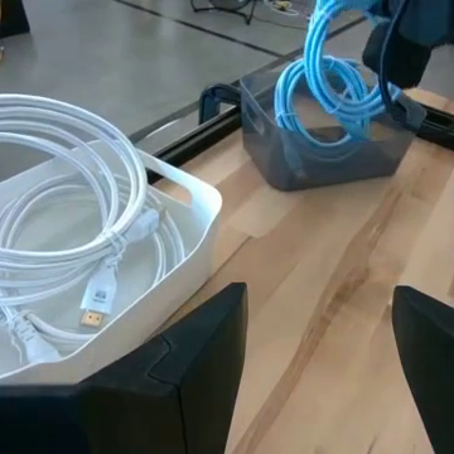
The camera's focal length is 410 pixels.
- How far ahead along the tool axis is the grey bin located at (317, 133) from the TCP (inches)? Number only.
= 14.4
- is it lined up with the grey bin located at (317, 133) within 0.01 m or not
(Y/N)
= N
